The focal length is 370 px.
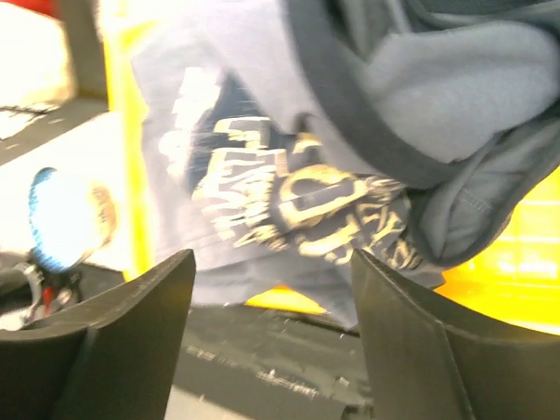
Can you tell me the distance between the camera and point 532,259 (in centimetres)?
24.8

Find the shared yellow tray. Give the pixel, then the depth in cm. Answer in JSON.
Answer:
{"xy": [540, 255], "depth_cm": 24.6}

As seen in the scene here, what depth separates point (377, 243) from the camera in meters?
0.212

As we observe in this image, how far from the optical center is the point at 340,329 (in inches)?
12.68

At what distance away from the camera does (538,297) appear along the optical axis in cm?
23.4

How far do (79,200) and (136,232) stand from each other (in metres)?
0.128

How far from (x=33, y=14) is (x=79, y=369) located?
39.7 centimetres

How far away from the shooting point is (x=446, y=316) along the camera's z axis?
0.267ft

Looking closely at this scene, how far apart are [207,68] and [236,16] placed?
0.123ft

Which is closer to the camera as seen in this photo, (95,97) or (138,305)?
(138,305)

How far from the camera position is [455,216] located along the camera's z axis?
0.210 meters

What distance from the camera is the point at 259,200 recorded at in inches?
7.93

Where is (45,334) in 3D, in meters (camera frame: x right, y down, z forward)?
(-0.042, 0.022, 0.063)

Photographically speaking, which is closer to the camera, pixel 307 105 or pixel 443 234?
pixel 307 105

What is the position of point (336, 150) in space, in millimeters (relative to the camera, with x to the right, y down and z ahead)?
(27, -28, 175)

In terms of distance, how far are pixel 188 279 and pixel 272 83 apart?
0.099 meters

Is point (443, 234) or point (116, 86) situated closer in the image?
point (443, 234)

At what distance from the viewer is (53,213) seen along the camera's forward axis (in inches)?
17.67
